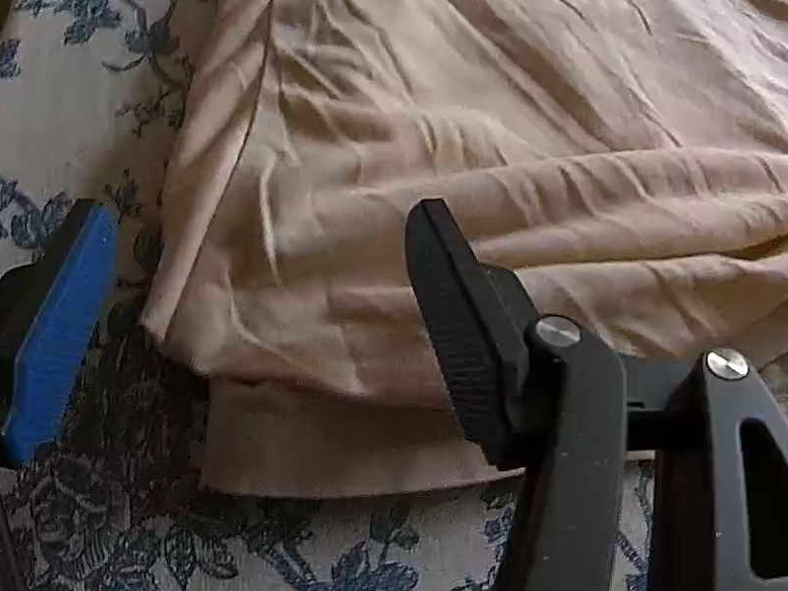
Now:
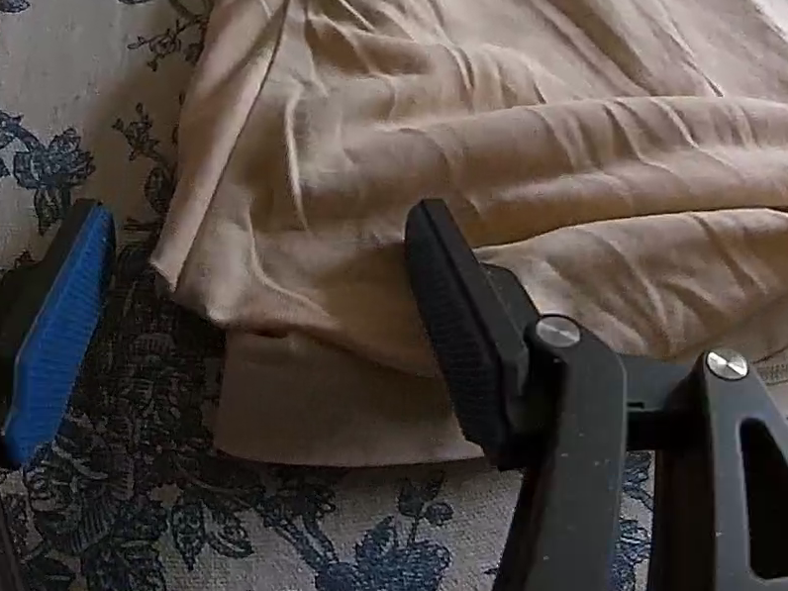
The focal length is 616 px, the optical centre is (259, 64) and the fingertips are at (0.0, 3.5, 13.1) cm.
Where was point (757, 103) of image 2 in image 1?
[714, 152]
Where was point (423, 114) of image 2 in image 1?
[388, 179]
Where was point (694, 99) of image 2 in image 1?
[651, 153]
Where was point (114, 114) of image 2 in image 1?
[103, 180]
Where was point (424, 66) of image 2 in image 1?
[390, 134]
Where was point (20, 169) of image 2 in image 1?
[17, 231]
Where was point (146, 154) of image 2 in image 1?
[133, 217]
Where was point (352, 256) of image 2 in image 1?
[323, 310]
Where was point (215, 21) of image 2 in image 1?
[195, 90]
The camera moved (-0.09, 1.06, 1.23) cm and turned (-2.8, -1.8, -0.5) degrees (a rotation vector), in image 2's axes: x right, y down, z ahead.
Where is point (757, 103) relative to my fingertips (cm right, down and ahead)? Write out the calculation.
Same point in image 1: (714, 152)
Lens distortion: too large to triangulate
Estimated depth: about 14.0 cm
Right of the camera: about 15.0 cm
Down from the camera: about 1.2 cm
Offset = (right, down, depth) - fingertips = (15.0, 1.2, 14.0) - (0.0, 3.5, 13.1) = (15.0, -2.3, 0.9) cm
Between the fingers? no
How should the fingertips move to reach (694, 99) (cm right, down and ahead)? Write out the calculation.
Same point in image 1: (651, 153)
Lens distortion: too large to triangulate
Estimated depth: about 13.8 cm
Right of the camera: about 11.9 cm
Down from the camera: about 1.0 cm
Offset = (right, down, depth) - fingertips = (11.9, 1.0, 13.8) - (0.0, 3.5, 13.1) = (11.9, -2.5, 0.7) cm
Between the fingers? no
